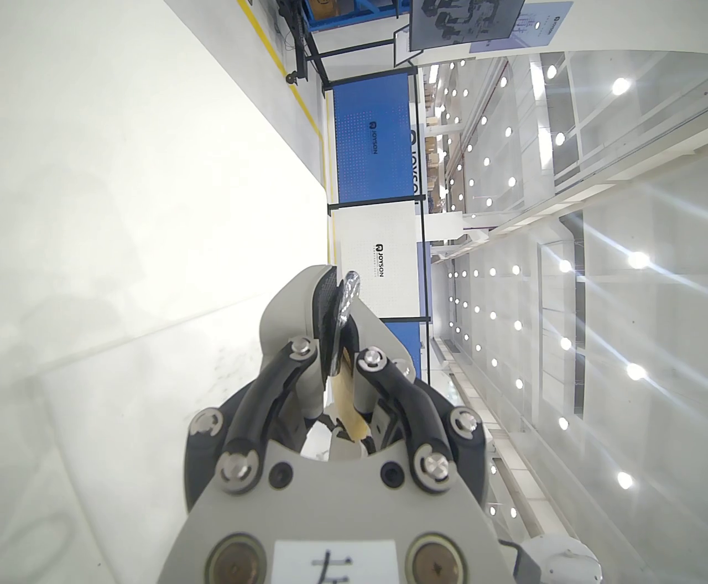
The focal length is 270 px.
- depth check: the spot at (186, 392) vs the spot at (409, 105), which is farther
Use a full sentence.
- Between the spot at (186, 392) and the spot at (409, 105), the more distant from the lens is the spot at (409, 105).
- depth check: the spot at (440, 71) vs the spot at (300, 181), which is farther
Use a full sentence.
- Between the spot at (440, 71) and the spot at (300, 181), the more distant from the lens is the spot at (440, 71).
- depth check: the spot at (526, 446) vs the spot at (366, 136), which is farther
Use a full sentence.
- Between the spot at (526, 446) and the spot at (366, 136), the more distant from the lens is the spot at (526, 446).
